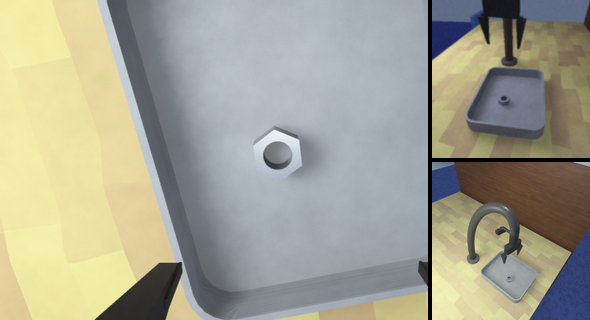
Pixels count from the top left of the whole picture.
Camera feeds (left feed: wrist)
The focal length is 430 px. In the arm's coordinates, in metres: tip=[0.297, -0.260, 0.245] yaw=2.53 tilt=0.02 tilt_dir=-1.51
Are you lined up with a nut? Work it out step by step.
Nut: pixel (274, 167)
Where the gripper would land: (284, 143)
Error right in the image ≈ -0.009 m
Error up in the image ≈ -0.019 m
Image right, in the arm's axes = (cos(yaw), sin(yaw)) = (cos(2.53), sin(2.53)) = (-0.819, 0.574)
Image up, in the arm's axes = (-sin(yaw), cos(yaw)) = (-0.574, -0.819)
Move = error right × image right + error up × image up = -0.009 × (-0.819, 0.574) + (-0.019) × (-0.574, -0.819) = (0.018, 0.010) m
Target = tip + move = (0.297, -0.260) + (0.018, 0.010) = (0.315, -0.250) m
Distance to move = √(0.018² + 0.010²) = 0.021 m
Lined up (within 0.02 m)? 0.021 ≥ 0.02, so no
